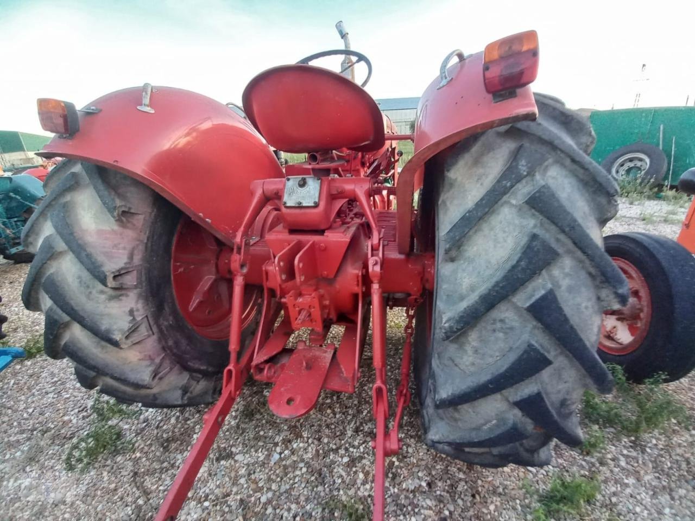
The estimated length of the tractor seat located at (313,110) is 1.6 ft.
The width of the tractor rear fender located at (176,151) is 1.2 ft.
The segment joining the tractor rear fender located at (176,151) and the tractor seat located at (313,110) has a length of 1.6 ft.
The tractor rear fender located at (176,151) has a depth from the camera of 4.8 ft.
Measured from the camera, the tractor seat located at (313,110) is 4.6 ft away.
